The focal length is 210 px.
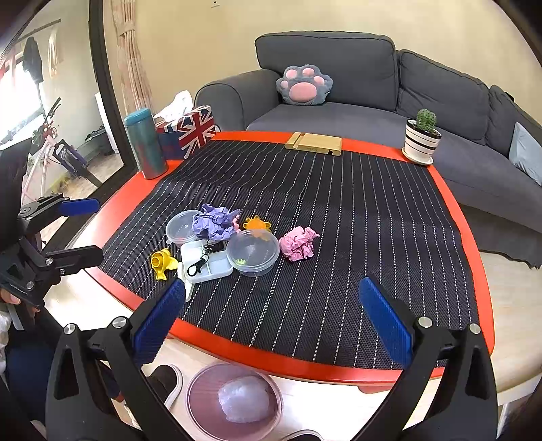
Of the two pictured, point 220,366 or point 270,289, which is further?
point 220,366

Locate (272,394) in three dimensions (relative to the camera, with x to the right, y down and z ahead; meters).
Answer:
(0.004, 0.468, 0.416)

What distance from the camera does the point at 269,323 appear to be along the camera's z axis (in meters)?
0.19

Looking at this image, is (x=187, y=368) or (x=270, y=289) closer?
(x=270, y=289)

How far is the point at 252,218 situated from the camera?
0.982 feet

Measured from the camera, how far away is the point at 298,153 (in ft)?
1.46

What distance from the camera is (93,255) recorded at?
4.50 inches

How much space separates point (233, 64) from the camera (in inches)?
40.81

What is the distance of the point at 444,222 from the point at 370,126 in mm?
550

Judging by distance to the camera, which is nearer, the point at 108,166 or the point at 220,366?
the point at 220,366

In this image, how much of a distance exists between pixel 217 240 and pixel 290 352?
0.14 meters

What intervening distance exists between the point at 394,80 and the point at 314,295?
1.18 metres

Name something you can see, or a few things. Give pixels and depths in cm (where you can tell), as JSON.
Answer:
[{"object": "pink bin", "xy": [203, 407]}, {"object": "black striped mat", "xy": [338, 221], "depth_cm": 28.4}, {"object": "floor", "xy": [515, 305]}, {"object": "white tray", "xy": [212, 265], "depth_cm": 22.8}, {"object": "yellow toy", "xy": [163, 263], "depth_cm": 23.1}, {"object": "red table", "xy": [135, 190], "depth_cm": 39.5}]

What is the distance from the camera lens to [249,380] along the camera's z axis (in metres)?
0.46

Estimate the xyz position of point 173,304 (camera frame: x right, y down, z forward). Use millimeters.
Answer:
(-50, 43, 92)

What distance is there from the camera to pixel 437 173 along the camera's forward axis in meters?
0.37

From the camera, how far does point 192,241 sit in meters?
0.25

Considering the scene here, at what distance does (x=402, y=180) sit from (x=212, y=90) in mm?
687
